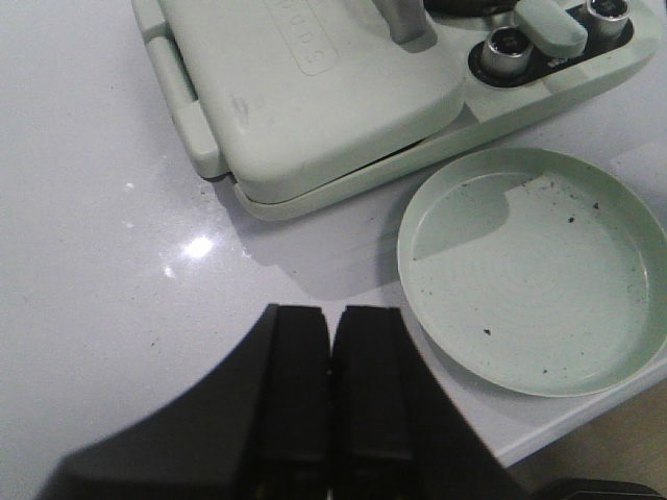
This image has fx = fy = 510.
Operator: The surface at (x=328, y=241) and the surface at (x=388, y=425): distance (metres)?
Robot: About 0.315 meters
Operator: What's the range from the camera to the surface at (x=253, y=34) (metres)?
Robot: About 0.354 meters
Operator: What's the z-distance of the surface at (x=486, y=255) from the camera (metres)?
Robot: About 0.374 meters
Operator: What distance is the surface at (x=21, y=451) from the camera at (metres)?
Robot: About 0.331 meters
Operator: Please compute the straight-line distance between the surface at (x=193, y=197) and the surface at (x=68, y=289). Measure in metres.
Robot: About 0.114 meters
